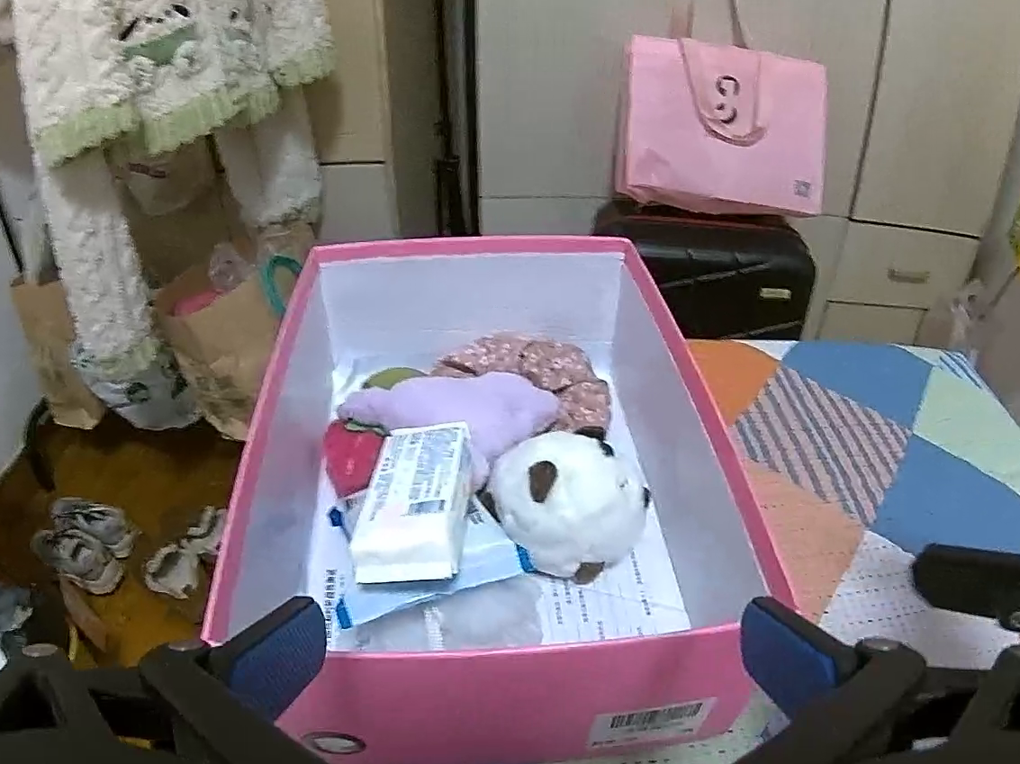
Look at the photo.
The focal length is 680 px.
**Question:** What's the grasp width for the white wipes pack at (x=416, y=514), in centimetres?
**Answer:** 4.5 centimetres

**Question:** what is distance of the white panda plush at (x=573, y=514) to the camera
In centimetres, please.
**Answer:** 30.8 centimetres

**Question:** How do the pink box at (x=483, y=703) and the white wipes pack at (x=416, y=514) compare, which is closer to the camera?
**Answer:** The pink box

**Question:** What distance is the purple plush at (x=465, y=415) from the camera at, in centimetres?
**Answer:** 34.3 centimetres

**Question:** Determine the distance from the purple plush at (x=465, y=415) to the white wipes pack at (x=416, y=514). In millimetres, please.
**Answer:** 91 millimetres

